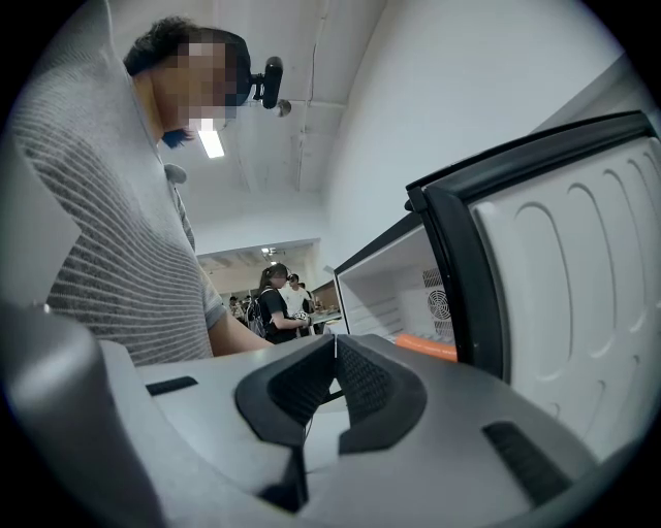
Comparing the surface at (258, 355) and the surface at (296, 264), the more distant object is the surface at (296, 264).
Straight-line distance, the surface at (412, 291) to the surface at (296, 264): 4.4m.
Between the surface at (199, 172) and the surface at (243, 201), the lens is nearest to the surface at (199, 172).
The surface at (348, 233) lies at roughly 2.2m from the camera.
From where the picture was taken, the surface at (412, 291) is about 0.5m away.
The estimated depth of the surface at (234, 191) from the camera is 2.6m.
